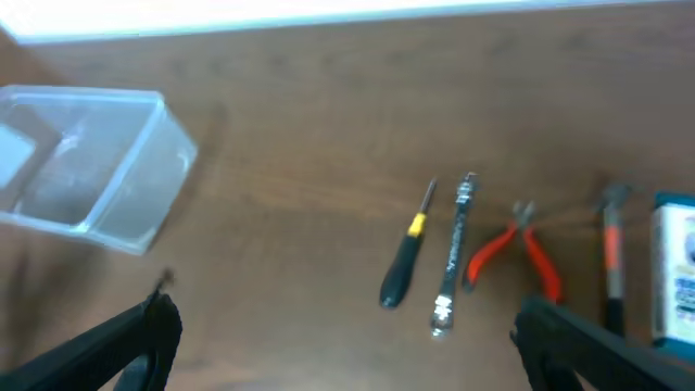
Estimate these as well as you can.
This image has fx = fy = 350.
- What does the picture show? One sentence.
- A few hand tools lie in a row on a brown wooden surface, between a clear plastic container on the left and a blue and white box on the right, with black gripper fingers at the bottom.
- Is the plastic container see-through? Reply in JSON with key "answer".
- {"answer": "yes"}
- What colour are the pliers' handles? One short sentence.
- The pliers' handles are red.
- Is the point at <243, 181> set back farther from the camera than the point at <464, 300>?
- Yes.
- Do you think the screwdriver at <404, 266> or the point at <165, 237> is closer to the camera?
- The screwdriver at <404, 266>.
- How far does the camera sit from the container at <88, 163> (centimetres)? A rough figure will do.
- 55 cm.
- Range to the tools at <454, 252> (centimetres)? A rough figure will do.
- 35 cm.
